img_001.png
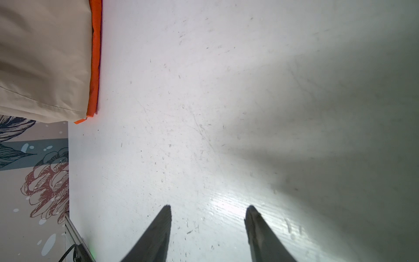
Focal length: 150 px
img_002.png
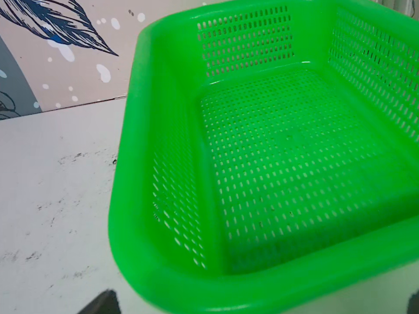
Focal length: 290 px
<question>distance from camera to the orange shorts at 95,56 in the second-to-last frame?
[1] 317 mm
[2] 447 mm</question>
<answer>[1] 317 mm</answer>
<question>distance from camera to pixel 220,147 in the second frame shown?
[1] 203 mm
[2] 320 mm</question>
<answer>[2] 320 mm</answer>
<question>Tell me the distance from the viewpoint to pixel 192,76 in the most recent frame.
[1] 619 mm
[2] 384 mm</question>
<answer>[2] 384 mm</answer>
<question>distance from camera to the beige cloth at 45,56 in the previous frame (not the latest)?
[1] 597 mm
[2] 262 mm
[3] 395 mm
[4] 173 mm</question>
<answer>[2] 262 mm</answer>
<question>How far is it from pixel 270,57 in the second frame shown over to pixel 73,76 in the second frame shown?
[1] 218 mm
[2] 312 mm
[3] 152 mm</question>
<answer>[2] 312 mm</answer>
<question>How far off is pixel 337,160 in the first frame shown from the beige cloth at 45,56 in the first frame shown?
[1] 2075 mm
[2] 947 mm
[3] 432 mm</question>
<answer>[3] 432 mm</answer>
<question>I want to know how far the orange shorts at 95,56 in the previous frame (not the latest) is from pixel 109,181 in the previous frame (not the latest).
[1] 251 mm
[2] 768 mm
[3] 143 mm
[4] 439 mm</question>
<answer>[1] 251 mm</answer>
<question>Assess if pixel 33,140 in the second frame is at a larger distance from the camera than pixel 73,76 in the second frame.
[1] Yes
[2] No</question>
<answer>[2] No</answer>
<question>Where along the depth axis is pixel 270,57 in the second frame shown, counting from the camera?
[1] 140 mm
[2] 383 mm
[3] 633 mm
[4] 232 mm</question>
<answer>[2] 383 mm</answer>
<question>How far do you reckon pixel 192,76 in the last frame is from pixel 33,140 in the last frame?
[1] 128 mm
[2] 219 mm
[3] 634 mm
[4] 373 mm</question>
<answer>[2] 219 mm</answer>
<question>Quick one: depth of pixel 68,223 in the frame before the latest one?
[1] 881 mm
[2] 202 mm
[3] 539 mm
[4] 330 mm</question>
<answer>[3] 539 mm</answer>
